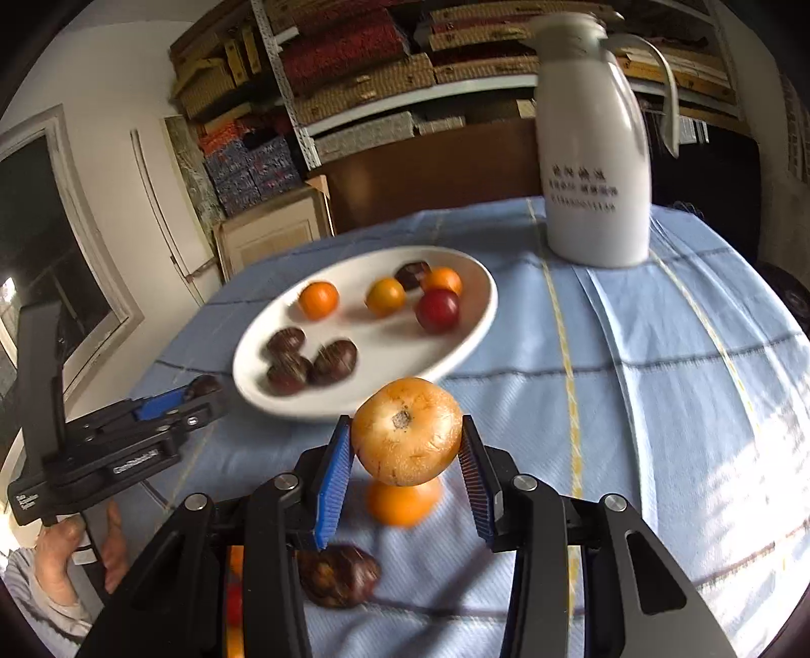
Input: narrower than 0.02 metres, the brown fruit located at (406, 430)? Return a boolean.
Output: False
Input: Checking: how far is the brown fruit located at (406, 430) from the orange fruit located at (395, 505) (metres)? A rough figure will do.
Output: Estimated: 0.06 metres.
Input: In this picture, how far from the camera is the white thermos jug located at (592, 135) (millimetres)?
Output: I'd say 213 millimetres.
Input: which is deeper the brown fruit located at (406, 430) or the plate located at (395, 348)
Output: The plate lies farther out.
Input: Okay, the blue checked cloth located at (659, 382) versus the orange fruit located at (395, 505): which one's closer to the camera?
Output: Looks like the orange fruit.
